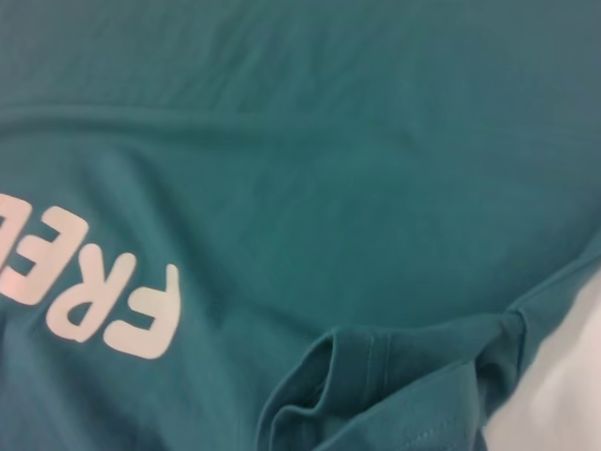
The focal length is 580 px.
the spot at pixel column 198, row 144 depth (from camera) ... 32.6cm.
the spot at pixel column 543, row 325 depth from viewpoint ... 23.5cm.
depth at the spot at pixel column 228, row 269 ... 28.3cm.
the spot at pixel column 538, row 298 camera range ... 24.1cm.
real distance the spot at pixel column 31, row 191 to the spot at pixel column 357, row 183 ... 18.7cm.
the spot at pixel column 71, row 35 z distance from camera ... 39.7cm.
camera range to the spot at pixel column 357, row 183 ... 29.1cm.
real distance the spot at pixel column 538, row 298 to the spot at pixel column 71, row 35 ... 33.6cm.
